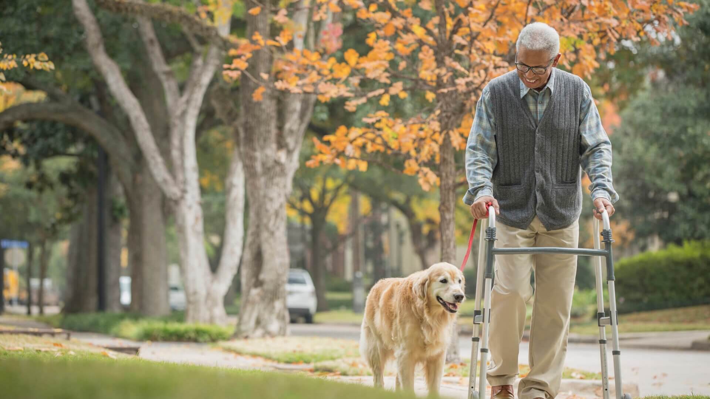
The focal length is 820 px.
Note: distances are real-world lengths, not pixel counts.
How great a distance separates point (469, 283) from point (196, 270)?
27856 mm

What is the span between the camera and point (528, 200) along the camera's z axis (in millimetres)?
5293

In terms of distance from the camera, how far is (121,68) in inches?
759

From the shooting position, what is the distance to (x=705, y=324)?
763 inches

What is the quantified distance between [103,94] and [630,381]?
16735mm

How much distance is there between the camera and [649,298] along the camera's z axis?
22.9m

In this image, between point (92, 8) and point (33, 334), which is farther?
point (92, 8)

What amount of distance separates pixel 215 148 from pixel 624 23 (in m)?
22.2

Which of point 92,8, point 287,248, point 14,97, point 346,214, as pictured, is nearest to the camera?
point 287,248

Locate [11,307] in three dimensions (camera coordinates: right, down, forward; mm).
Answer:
(-25207, 7959, 60375)

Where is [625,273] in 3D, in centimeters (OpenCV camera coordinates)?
(762, 207, 2316)

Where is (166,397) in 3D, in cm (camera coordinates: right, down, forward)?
(-71, 75, 310)

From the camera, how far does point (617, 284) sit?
76.0 ft

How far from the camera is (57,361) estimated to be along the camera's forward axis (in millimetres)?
5277

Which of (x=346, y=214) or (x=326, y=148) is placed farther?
(x=346, y=214)

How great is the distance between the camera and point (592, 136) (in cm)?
534

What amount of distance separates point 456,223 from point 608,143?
29830mm

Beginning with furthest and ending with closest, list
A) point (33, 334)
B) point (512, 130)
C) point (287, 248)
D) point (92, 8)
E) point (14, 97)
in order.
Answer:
point (14, 97) → point (92, 8) → point (287, 248) → point (33, 334) → point (512, 130)

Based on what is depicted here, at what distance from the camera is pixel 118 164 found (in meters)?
20.1

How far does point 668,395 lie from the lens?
6.88 metres

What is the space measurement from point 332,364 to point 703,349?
24.1 ft

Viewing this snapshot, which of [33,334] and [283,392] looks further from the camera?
[33,334]

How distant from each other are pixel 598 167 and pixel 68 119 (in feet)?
54.0
